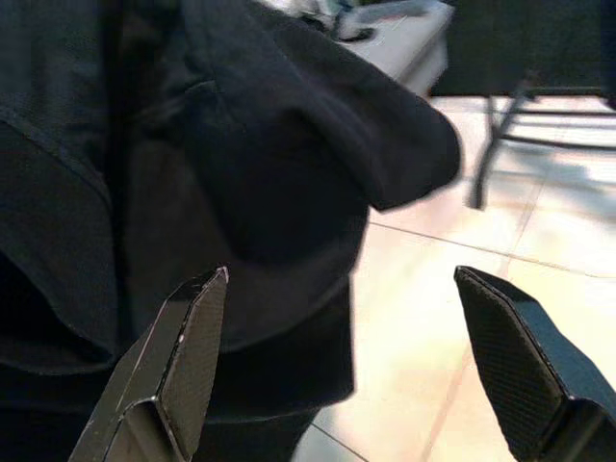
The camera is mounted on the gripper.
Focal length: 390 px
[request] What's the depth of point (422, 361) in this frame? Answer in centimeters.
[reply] 82 cm.
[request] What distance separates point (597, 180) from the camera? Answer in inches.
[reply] 36 in.
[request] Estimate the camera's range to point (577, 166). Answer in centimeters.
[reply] 96 cm.
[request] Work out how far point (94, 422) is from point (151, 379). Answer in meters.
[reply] 0.01 m.
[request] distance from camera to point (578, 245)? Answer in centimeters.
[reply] 85 cm.
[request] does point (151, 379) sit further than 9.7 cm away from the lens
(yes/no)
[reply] No.
